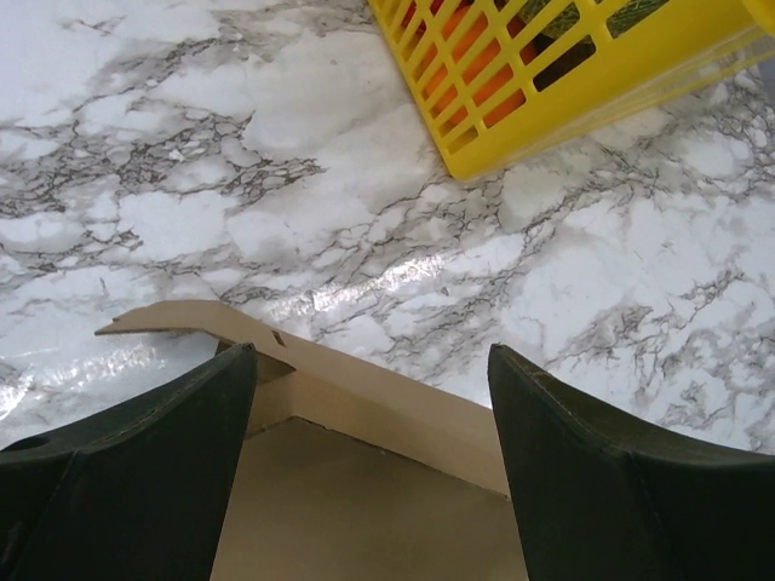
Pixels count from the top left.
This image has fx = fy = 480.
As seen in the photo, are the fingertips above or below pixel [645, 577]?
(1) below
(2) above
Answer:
(2) above
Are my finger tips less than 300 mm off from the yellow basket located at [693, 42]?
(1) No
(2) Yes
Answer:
(2) Yes
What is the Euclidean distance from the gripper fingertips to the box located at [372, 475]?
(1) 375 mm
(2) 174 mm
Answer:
(2) 174 mm
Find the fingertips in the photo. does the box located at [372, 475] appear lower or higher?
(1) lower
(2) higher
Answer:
(1) lower
